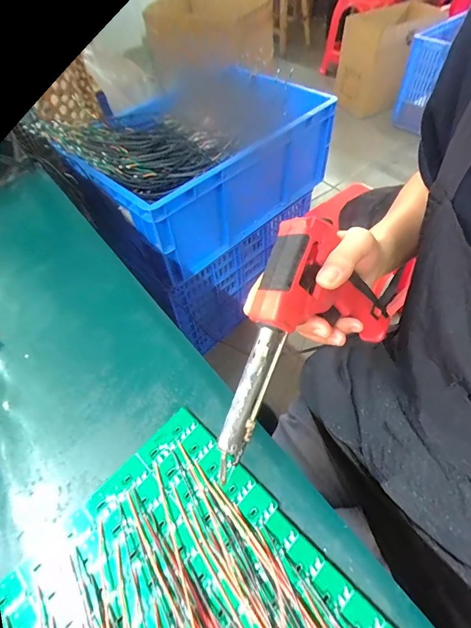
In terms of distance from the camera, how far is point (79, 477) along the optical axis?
9.96 inches

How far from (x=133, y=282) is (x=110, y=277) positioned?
27mm

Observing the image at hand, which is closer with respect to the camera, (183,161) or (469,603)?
(469,603)

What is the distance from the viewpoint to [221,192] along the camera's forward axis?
0.727 metres

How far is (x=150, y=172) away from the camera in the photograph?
75.0 centimetres

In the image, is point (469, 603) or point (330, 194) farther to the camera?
point (330, 194)

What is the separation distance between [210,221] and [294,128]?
324 mm

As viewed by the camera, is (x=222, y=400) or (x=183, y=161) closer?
(x=222, y=400)

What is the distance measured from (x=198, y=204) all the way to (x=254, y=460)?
56.3cm

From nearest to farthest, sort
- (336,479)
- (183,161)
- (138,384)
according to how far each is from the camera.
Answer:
(138,384)
(336,479)
(183,161)

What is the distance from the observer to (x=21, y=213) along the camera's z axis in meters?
0.442

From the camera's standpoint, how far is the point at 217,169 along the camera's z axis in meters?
0.677

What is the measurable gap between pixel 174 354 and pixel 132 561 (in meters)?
0.153

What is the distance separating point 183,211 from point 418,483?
57.9 centimetres

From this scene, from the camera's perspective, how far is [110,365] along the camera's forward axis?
307 mm

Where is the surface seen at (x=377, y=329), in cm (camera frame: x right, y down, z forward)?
(13.0, 1.4, 30.6)

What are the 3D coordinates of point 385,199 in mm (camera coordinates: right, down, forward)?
(357, -271, 793)

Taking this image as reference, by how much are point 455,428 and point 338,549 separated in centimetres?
15.0

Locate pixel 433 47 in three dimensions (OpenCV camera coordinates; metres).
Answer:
(0.991, -1.334, 1.676)

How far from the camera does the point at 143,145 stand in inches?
30.16

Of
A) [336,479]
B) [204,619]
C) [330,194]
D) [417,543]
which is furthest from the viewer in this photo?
[330,194]

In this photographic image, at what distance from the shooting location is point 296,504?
0.756 feet

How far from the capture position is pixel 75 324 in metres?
0.333
